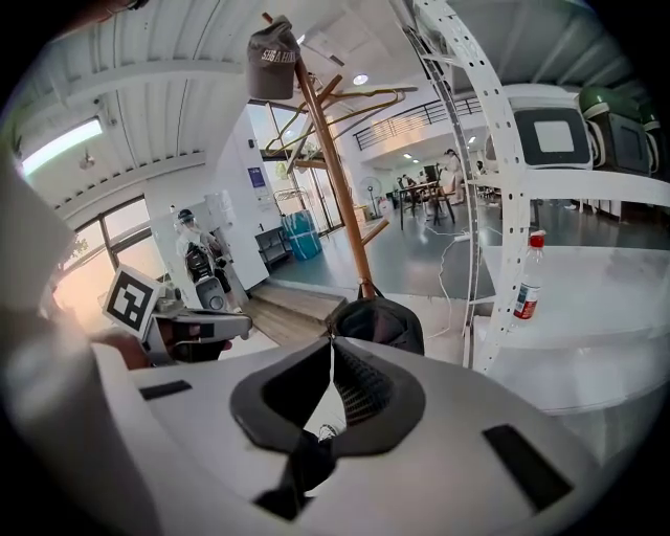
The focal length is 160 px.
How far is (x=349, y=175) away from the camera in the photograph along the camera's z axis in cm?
540.6

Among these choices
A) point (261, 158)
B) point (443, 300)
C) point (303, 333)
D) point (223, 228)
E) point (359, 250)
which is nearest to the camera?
point (359, 250)

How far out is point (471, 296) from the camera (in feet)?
2.513

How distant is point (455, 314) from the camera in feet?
2.959

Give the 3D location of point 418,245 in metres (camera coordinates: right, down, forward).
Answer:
(1.091, -0.226, 1.920)

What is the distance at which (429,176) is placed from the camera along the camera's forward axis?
3419mm

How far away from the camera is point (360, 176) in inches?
207.76

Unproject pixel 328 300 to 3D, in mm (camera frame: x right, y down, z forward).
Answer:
(-71, 394, 1585)

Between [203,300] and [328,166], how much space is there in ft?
6.610

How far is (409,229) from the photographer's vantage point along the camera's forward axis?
104.59 inches

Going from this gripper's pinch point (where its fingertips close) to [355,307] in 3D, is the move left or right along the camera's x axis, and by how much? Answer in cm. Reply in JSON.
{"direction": "right", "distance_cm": 6.7}

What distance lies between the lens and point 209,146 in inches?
80.38

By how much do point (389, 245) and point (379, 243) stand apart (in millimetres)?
283

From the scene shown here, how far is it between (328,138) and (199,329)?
1.484 feet

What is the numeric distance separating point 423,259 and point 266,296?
2.146m

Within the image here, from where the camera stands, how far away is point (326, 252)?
2.952 m

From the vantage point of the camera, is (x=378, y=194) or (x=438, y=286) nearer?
(x=438, y=286)

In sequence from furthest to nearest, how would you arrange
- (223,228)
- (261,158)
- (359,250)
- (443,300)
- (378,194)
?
(378,194) → (261,158) → (223,228) → (443,300) → (359,250)

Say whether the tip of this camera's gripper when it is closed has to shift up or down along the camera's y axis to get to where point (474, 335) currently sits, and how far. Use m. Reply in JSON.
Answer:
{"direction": "down", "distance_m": 0.381}

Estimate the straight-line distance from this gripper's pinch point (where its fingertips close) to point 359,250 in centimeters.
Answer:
33.1

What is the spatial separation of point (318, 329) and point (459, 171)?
190.36 inches

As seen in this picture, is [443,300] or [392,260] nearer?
[443,300]

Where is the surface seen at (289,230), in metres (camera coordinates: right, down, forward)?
(-0.855, -0.597, 2.852)

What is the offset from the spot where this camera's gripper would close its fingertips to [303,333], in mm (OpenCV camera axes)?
(-292, 609, 1275)

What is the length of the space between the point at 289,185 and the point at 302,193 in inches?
15.39

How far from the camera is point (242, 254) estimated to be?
251.2 centimetres

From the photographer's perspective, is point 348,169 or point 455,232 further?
point 348,169
